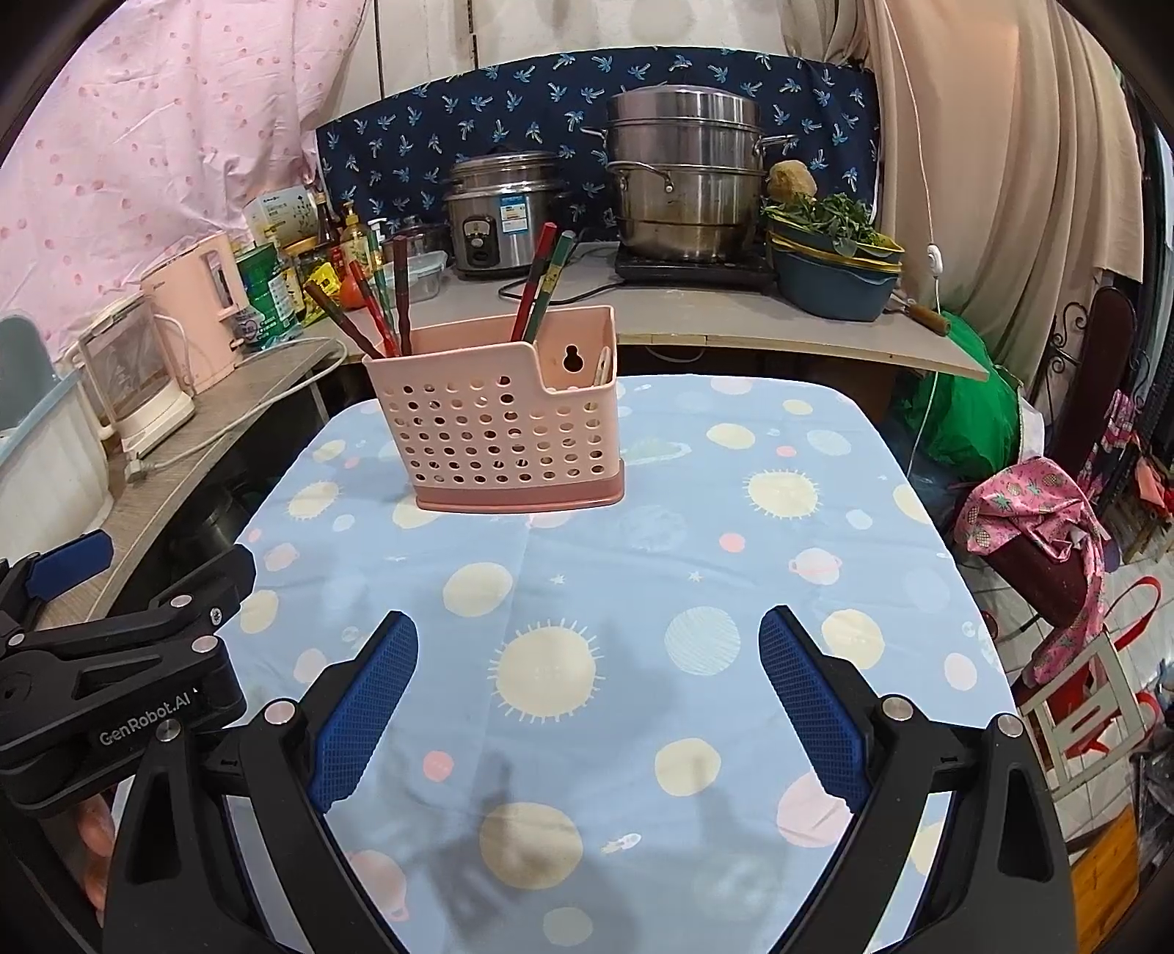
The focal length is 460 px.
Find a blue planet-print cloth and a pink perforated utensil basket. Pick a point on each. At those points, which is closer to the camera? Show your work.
Blue planet-print cloth: at (588, 770), depth ≈ 21.4 cm
Pink perforated utensil basket: at (499, 425), depth ≈ 32.4 cm
Comparison: 21.4 < 32.4
Closer: blue planet-print cloth
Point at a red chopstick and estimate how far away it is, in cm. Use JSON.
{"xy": [544, 246], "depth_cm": 23.7}
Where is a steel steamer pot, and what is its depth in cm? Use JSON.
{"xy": [682, 147], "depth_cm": 55.3}
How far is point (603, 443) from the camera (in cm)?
34.0
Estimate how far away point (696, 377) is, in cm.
53.0
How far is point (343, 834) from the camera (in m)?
0.178
